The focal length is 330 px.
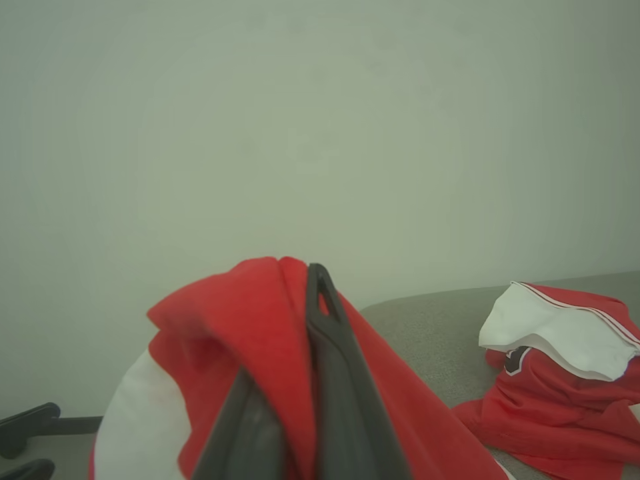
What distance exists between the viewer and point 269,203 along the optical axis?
59.4cm

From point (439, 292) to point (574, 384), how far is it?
1.172ft

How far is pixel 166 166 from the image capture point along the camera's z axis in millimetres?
576

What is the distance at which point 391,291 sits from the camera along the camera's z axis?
64.1 cm

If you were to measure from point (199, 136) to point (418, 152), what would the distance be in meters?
0.367

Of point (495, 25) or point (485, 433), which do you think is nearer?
point (485, 433)

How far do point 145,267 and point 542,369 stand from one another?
0.647m

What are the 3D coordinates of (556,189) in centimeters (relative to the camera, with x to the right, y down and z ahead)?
(41.3, -8.8, 57.4)

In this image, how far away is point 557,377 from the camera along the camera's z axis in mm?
275

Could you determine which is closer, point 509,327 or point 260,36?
point 509,327

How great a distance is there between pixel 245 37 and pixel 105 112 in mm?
262

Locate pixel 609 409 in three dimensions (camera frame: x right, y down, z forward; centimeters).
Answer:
(23.0, 13.3, 24.2)

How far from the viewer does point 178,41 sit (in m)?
0.516

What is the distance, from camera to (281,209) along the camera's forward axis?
23.50 inches

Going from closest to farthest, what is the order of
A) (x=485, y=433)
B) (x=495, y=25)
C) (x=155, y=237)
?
(x=485, y=433)
(x=495, y=25)
(x=155, y=237)

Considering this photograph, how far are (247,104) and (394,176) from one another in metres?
0.271

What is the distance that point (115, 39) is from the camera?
514mm

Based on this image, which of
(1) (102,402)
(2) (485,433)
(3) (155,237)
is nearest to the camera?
(2) (485,433)

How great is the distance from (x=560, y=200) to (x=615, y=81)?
19.7 centimetres

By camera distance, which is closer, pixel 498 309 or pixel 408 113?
pixel 498 309

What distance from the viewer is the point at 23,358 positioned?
27.42 inches

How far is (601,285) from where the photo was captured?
550mm

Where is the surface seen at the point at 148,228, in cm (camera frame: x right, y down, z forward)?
(-32.0, -2.2, 61.1)
